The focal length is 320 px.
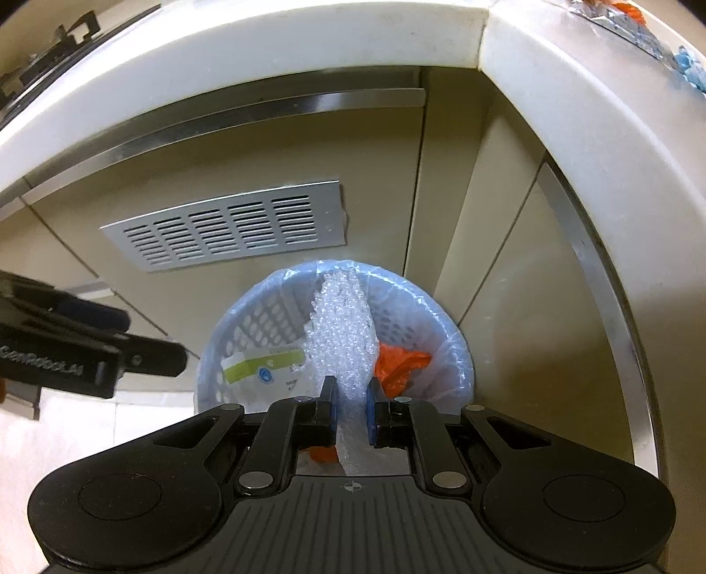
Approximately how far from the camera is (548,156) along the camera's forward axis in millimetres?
129

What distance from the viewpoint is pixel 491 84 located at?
16.1cm

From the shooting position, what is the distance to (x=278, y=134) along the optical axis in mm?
192

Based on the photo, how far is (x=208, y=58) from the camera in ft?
0.387

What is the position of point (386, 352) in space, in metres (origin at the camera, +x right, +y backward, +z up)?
(0.041, -0.349, -0.050)

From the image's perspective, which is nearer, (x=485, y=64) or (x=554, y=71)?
(x=554, y=71)

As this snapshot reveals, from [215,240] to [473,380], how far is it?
25.5cm

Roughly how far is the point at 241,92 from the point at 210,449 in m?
0.186

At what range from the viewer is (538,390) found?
6.52 inches

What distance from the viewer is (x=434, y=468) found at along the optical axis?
0.059 m

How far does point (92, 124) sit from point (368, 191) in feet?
0.672

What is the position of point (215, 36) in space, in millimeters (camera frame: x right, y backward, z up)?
(-63, -108, 127)

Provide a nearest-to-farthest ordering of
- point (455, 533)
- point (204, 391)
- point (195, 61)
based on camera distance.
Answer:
point (455, 533)
point (195, 61)
point (204, 391)

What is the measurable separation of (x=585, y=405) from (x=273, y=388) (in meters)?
0.251

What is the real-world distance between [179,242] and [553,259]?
29.2cm

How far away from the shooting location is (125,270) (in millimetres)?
300

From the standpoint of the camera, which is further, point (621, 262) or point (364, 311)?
point (364, 311)

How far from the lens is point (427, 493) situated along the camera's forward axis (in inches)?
2.08

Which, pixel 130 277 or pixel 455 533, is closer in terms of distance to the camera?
pixel 455 533

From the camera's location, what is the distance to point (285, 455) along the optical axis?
0.213 feet

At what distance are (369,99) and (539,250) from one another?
0.433 ft

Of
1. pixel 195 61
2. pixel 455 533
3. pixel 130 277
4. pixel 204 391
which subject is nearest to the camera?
pixel 455 533

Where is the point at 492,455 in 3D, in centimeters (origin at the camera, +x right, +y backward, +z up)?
(3.2, -6.3, -3.3)
